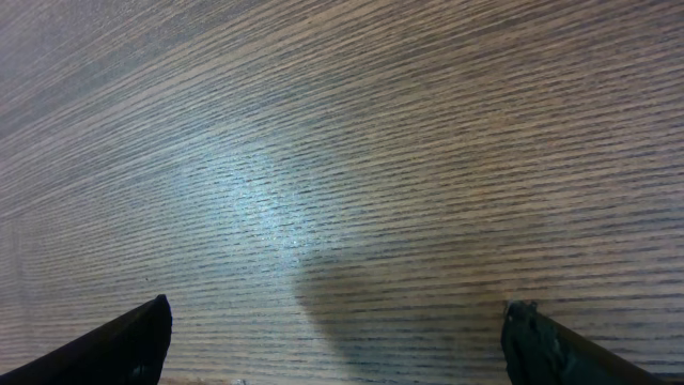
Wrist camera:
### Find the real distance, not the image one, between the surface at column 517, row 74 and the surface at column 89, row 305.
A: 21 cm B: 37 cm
A

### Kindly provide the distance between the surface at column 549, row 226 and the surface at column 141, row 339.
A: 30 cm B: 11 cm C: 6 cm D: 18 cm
B

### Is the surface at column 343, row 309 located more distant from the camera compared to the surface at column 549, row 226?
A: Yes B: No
A

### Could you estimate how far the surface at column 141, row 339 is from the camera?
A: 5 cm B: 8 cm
B

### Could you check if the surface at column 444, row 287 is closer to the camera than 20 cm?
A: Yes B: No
A

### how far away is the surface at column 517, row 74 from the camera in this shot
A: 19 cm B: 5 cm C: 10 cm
C

